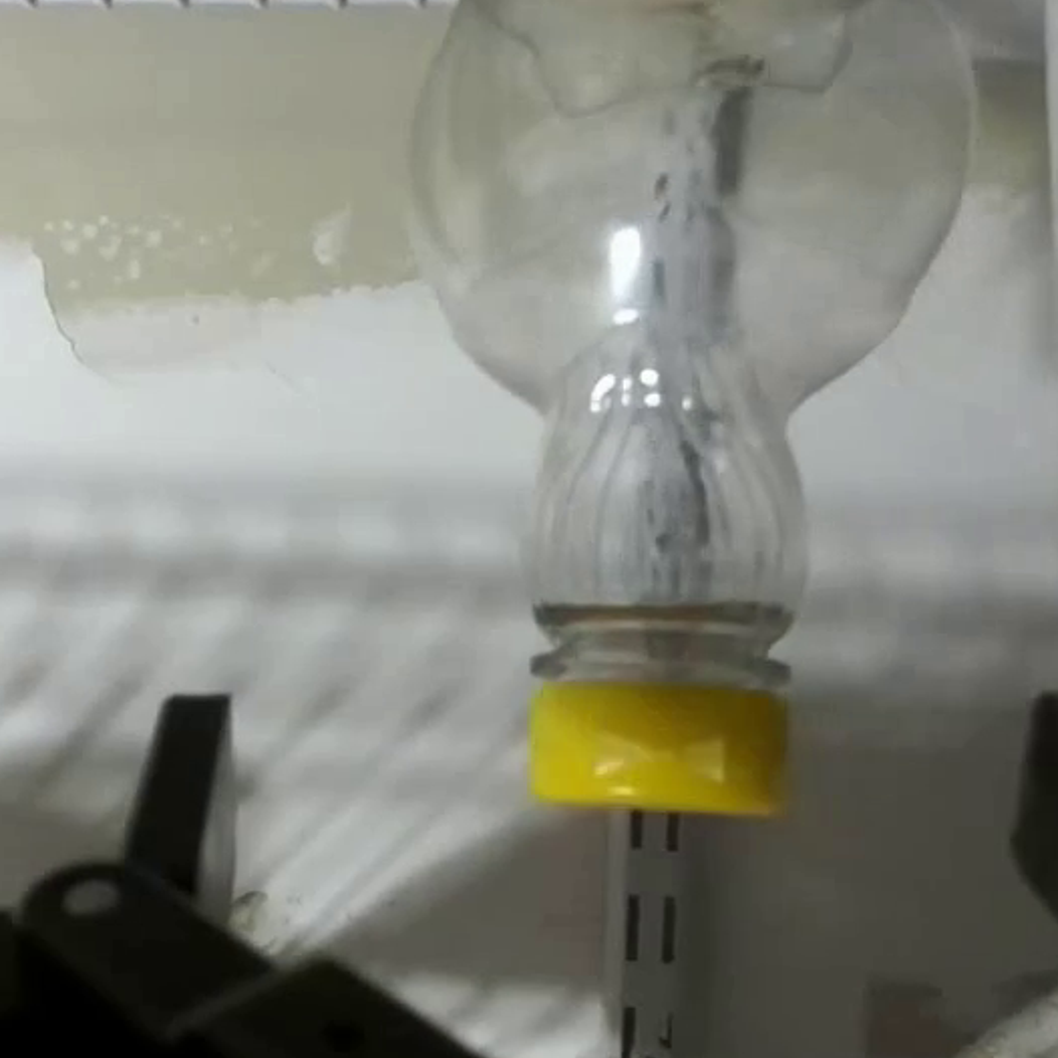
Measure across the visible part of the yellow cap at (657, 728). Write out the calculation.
True span ≈ 1.8 cm
Opposite edges: (654, 809), (660, 684)
Apparent span = sqrt((660 - 654)^2 + (809 - 684)^2) = 125 px
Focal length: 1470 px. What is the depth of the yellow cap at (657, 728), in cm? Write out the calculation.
Distance = focal length * true span / apparent span = 1470 * 1.8 / 125 = 21.2 cm
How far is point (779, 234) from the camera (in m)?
0.227
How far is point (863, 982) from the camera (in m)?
0.422
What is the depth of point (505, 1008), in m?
0.434
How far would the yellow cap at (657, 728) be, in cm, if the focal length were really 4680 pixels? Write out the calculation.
Distance = focal length * true span / apparent span = 4680 * 1.8 / 125 = 67.4 cm
